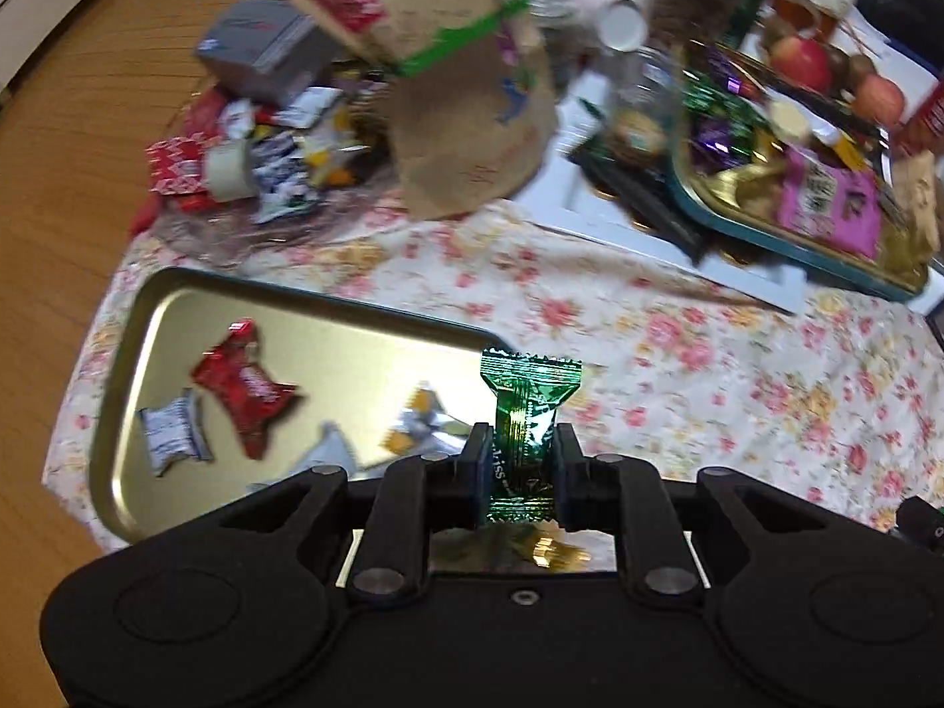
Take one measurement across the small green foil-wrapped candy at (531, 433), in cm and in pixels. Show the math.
Physical span ~ 4.8 cm
Edges: (531, 355), (531, 521)
Apparent span = 521 - 355 = 166 px
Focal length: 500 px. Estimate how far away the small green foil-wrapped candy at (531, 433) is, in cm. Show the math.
Distance = focal length * physical span / apparent span = 500 * 4.8 / 166 = 14.5 cm
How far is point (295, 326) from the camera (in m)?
0.32
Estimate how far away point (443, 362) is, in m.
0.33
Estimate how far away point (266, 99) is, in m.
0.34
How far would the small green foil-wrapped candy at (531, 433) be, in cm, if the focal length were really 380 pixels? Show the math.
Distance = focal length * physical span / apparent span = 380 * 4.8 / 166 = 11.0 cm
